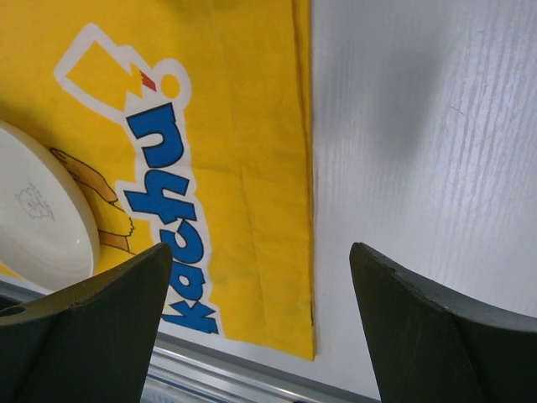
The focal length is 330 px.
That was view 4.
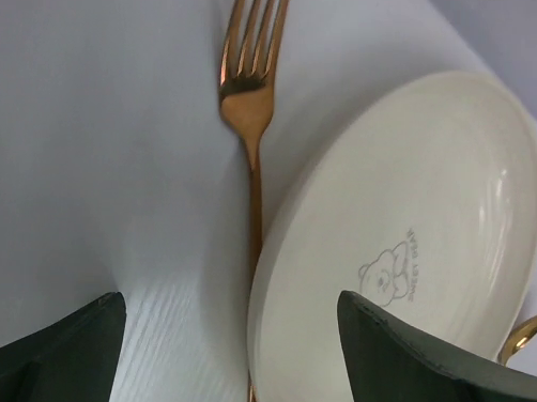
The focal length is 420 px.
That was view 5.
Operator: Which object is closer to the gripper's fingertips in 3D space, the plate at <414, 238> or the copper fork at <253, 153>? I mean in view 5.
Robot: copper fork
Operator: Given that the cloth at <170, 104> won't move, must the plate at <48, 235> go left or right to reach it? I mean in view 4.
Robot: right
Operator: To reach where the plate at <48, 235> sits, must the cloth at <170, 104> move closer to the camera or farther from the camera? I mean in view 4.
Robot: farther
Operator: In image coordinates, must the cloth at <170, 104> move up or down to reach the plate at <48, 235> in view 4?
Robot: down
